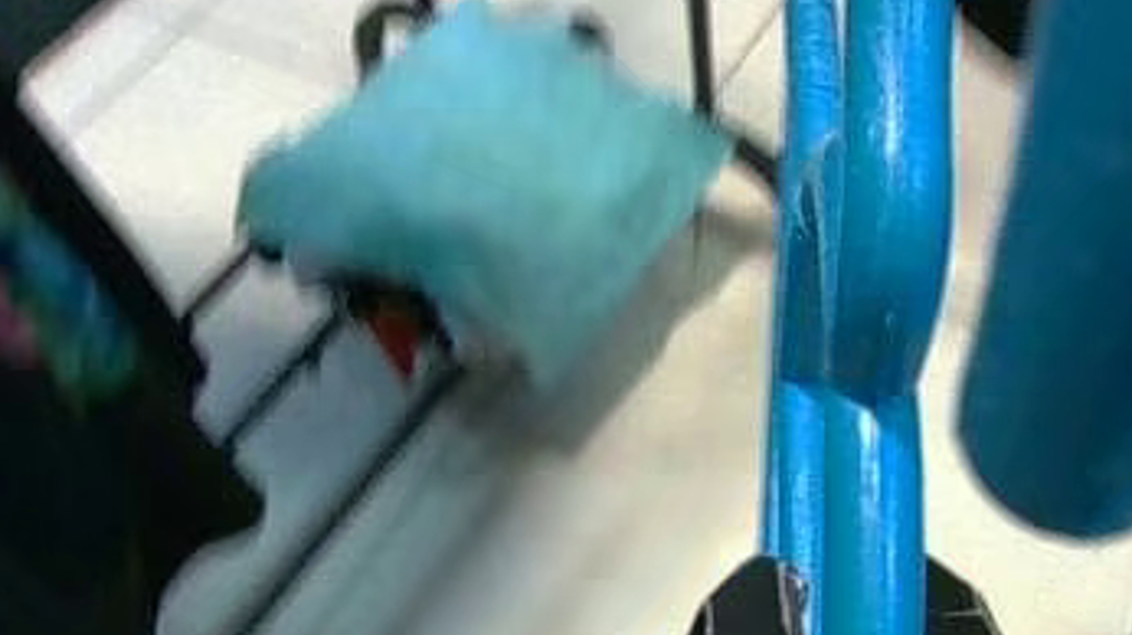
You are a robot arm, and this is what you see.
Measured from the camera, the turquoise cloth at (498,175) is 98.5 centimetres away.
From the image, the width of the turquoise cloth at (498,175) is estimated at 25.1 centimetres.
